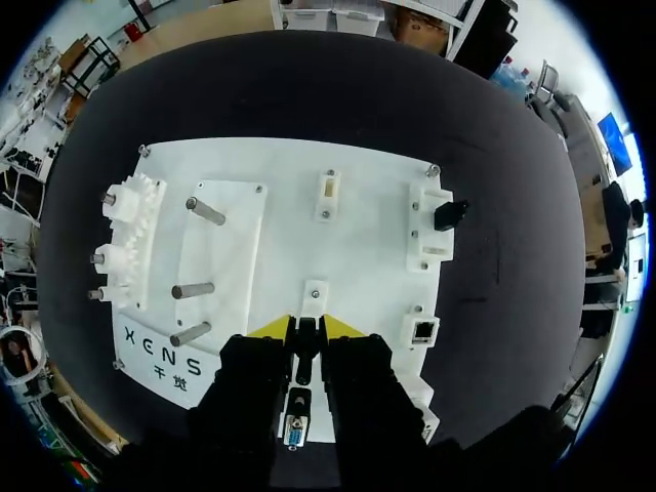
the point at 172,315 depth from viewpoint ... 14.2 cm
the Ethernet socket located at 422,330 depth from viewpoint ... 12.6 cm
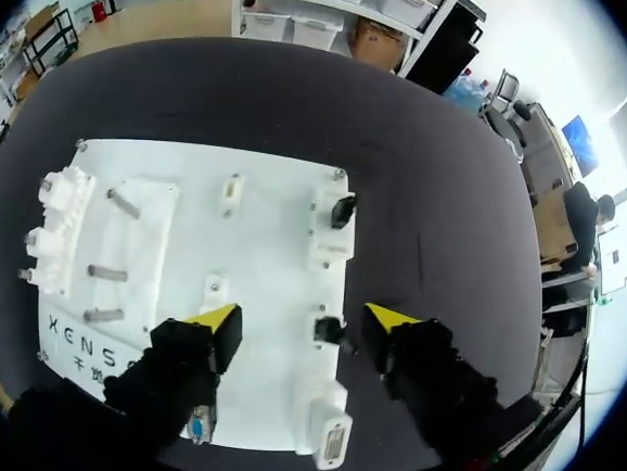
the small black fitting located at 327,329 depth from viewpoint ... 13.3 cm
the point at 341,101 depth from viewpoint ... 23.6 cm
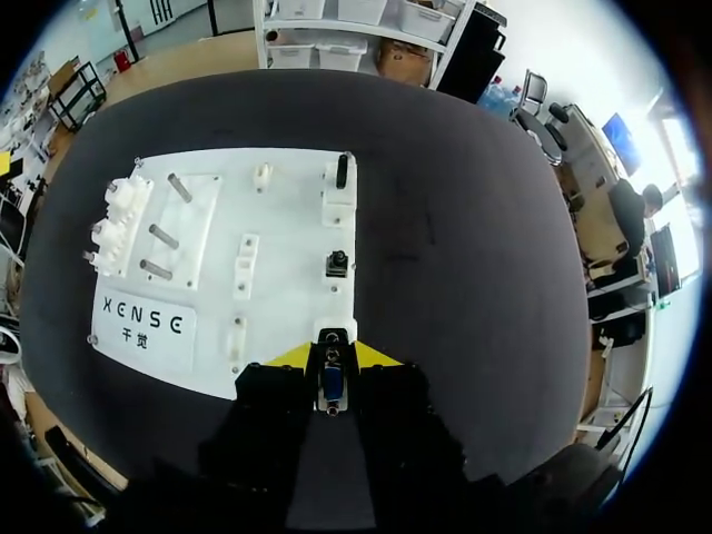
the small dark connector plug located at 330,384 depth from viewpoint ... 10.4 cm
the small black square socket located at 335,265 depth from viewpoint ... 18.1 cm
